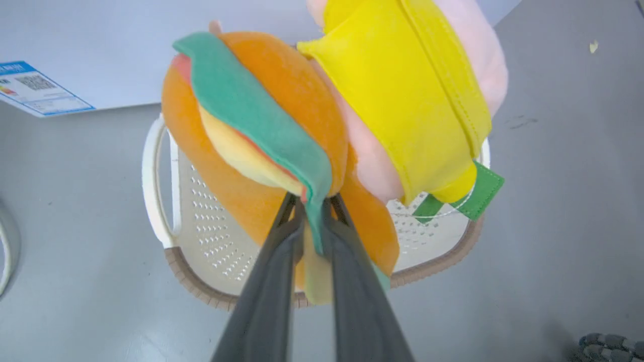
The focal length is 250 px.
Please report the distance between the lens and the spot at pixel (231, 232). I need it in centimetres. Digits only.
32.8
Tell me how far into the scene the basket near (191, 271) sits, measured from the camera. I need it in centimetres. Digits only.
20.2
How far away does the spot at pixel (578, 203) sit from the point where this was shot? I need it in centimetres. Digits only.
44.1
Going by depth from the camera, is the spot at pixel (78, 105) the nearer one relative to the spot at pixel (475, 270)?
Yes.
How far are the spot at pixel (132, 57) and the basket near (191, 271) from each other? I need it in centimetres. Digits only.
22.5
